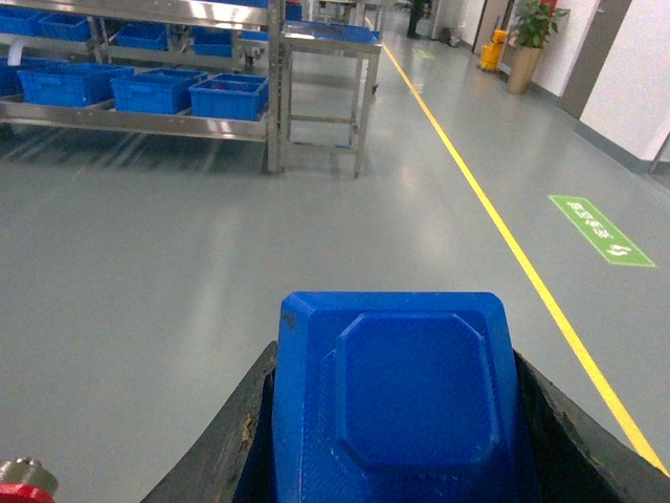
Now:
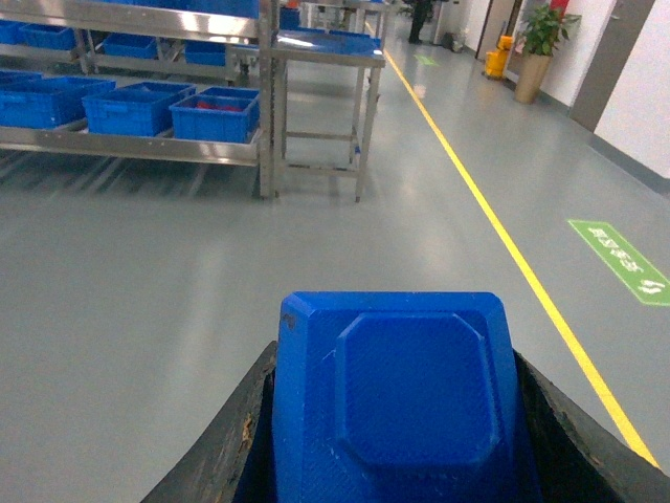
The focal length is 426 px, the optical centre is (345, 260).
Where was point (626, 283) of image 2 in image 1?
[597, 248]
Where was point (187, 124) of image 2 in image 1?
[204, 103]
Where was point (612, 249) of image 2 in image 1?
[587, 220]
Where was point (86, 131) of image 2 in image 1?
[114, 110]
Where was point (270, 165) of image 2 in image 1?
[277, 143]
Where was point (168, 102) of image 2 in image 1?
[186, 84]
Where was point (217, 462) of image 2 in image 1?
on the gripper
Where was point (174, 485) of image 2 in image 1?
on the gripper
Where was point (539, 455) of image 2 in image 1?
on the gripper
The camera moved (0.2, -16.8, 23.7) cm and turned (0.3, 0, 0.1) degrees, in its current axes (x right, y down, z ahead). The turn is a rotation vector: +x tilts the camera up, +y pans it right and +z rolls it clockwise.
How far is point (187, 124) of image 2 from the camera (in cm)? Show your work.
Match in image 1: (204, 103)
Lens distortion: small
Corrected for the turn = (204, 103) rotated by (-0.3, 0, -0.1) degrees = (204, 106)
Parallax in y = 106 − 124 = -18 px
Pixels from centre = 106 − 260 = -154 px
Depth = (focal length × move down − pixels from centre × move ahead) ÷ parallax = (426 × (-16.8) − (-154) × 23.7) ÷ (-18) = (-7156.8 − (-3649.8)) ÷ (-18) = -3507 ÷ (-18) = 194.8 cm
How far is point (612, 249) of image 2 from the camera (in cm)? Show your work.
Match in image 1: (587, 220)
Lens distortion: small
Corrected for the turn = (587, 220) rotated by (-0.3, 0, -0.1) degrees = (587, 222)
Parallax in y = 222 − 249 = -27 px
Pixels from centre = 222 − 260 = -38 px
Depth = (focal length × move down − pixels from centre × move ahead) ÷ parallax = (426 × (-16.8) − (-38) × 23.7) ÷ (-27) = (-7156.8 − (-900.6)) ÷ (-27) = -6256.2 ÷ (-27) = 231.7 cm
